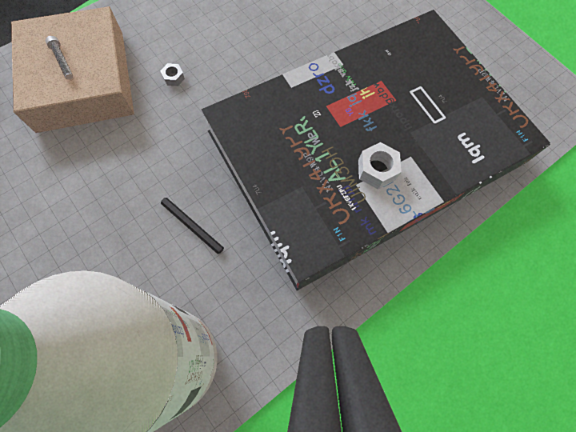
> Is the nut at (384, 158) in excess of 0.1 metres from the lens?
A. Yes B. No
A.
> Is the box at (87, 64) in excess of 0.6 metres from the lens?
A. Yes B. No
B.
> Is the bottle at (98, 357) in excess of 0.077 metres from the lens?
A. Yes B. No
A.
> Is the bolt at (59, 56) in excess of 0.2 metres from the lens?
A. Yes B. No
A.
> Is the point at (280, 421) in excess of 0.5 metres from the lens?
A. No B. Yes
A.
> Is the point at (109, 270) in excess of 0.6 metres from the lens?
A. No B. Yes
A.
